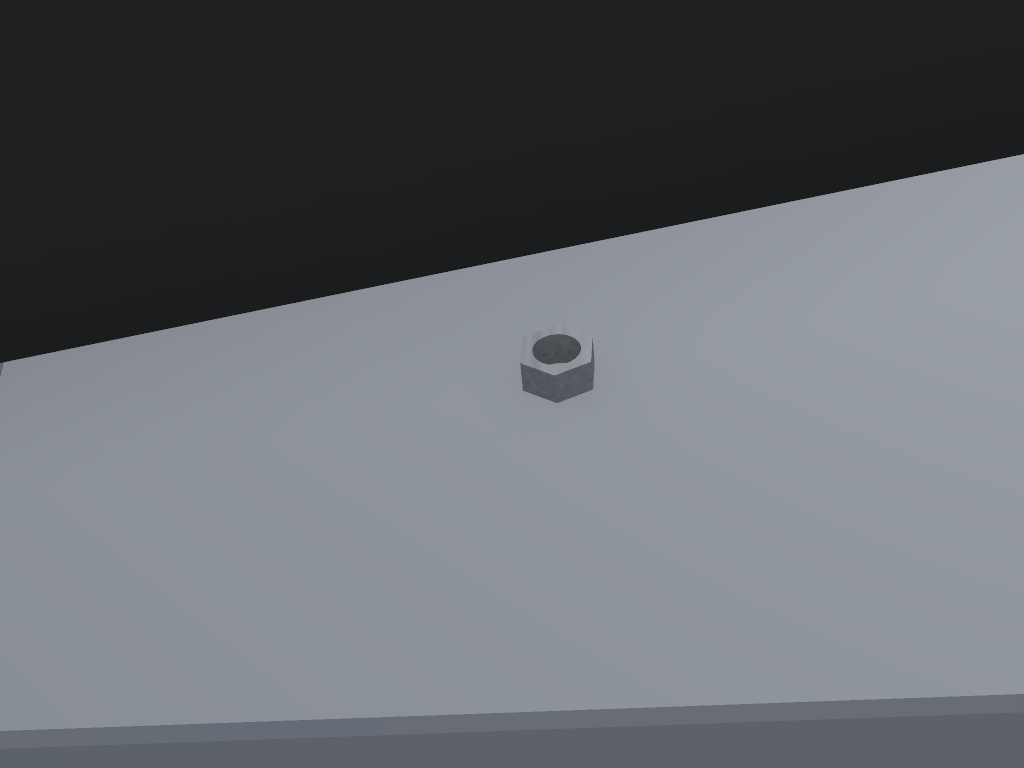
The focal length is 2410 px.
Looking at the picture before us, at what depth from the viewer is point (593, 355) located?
0.441 m

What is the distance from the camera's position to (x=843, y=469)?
0.417 meters

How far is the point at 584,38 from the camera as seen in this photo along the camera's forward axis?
44.3 cm

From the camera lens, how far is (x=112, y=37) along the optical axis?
16.57 inches

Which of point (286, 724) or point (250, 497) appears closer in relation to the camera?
point (286, 724)

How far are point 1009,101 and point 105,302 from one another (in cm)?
18.0

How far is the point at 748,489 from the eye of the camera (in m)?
0.415

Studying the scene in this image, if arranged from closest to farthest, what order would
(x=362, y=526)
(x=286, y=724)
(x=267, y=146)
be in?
(x=286, y=724)
(x=362, y=526)
(x=267, y=146)

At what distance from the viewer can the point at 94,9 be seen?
1.368 ft

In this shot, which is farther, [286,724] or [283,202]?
[283,202]

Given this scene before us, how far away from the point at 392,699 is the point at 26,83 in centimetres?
12.8

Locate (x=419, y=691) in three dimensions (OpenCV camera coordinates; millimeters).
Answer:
(-15, 49, 384)

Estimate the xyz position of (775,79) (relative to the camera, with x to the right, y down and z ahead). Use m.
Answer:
(0.050, -0.058, 0.459)

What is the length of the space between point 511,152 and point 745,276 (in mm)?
51

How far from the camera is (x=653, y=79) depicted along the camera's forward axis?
0.452m

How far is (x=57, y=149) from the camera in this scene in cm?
43.2

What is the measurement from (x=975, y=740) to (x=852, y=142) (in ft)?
0.459
